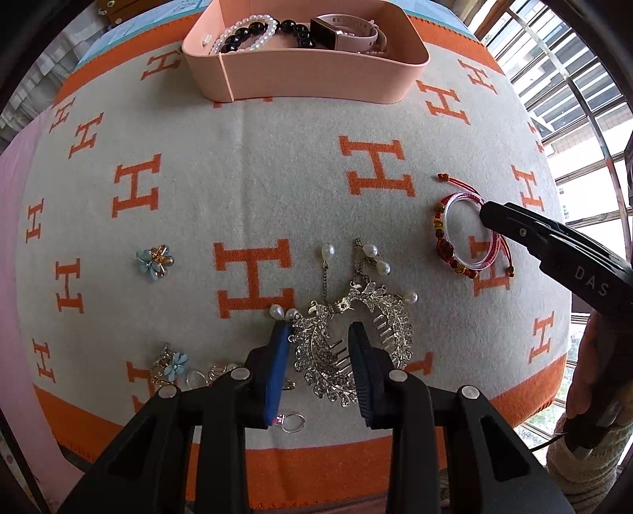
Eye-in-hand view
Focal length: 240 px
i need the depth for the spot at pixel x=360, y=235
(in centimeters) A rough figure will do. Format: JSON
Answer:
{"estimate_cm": 13}
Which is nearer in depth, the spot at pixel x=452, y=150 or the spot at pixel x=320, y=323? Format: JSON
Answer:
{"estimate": "spot at pixel x=320, y=323"}
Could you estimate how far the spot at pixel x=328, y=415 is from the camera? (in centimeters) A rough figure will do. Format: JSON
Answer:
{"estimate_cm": 13}
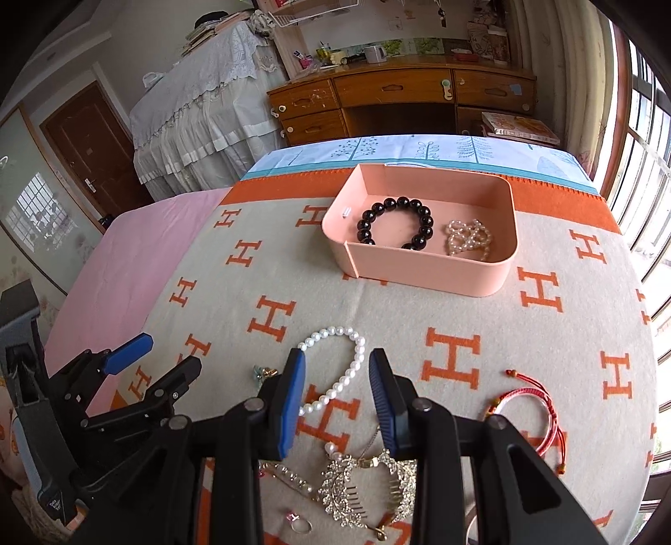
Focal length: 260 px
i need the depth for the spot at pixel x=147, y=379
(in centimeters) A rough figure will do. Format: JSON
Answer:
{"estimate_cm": 26}
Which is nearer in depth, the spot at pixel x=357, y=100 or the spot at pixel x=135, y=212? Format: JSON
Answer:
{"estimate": "spot at pixel x=357, y=100"}
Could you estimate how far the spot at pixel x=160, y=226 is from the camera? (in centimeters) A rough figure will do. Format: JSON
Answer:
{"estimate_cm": 82}
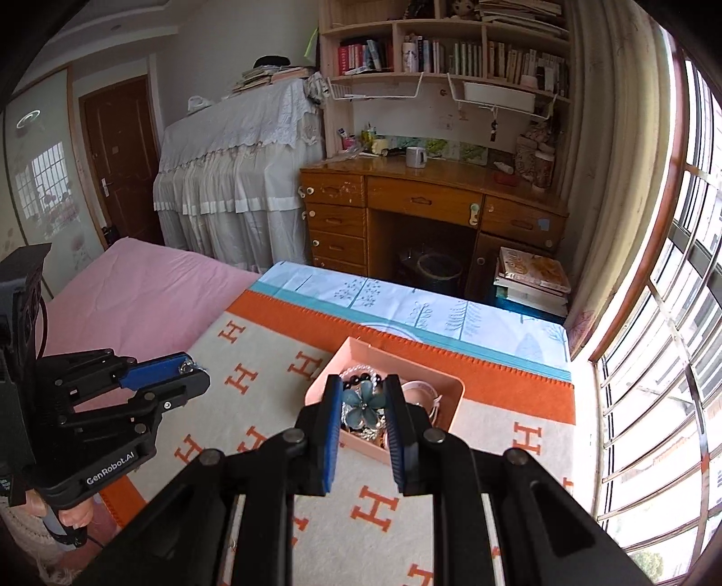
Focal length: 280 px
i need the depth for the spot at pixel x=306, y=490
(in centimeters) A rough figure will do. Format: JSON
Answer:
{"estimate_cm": 6}
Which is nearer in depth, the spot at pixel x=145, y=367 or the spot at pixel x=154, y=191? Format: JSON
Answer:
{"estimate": "spot at pixel x=145, y=367"}
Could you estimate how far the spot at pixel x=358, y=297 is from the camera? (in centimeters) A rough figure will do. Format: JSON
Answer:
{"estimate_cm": 54}
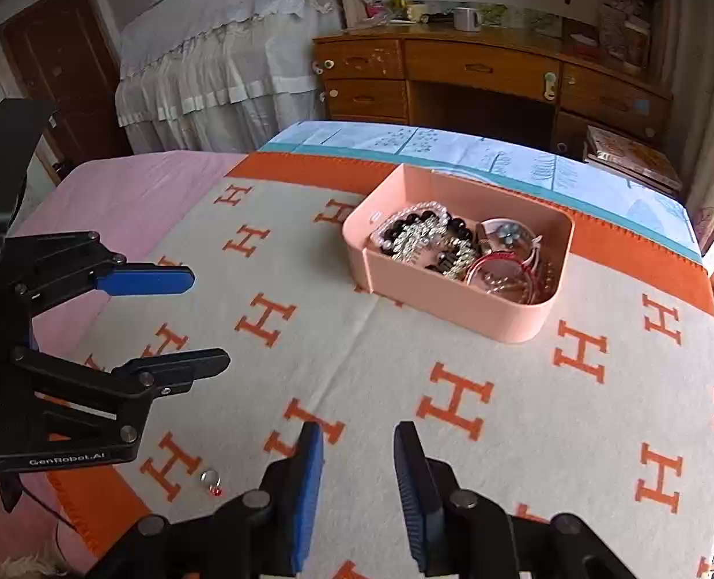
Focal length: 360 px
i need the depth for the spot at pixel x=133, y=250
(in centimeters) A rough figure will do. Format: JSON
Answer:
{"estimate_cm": 67}
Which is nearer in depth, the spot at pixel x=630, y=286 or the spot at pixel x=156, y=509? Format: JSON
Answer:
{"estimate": "spot at pixel x=156, y=509"}
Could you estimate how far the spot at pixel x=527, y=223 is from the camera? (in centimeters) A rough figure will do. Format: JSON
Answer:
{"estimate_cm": 30}
